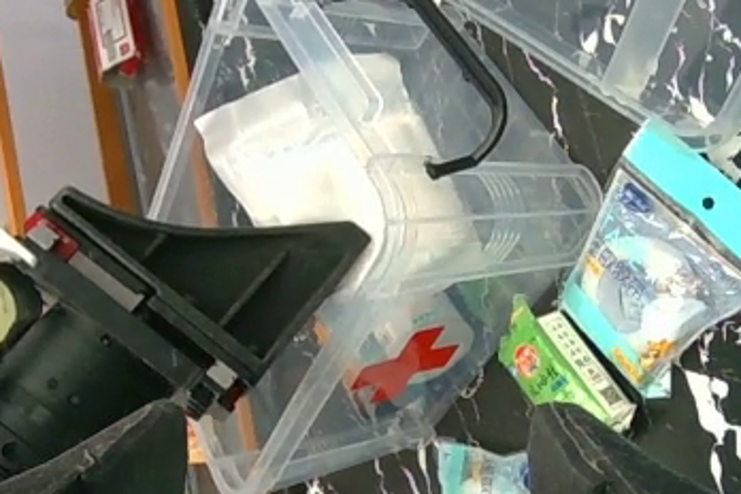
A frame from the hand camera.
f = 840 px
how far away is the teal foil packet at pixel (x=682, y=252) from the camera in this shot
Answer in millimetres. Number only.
323
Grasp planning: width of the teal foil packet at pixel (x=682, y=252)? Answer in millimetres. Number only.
88
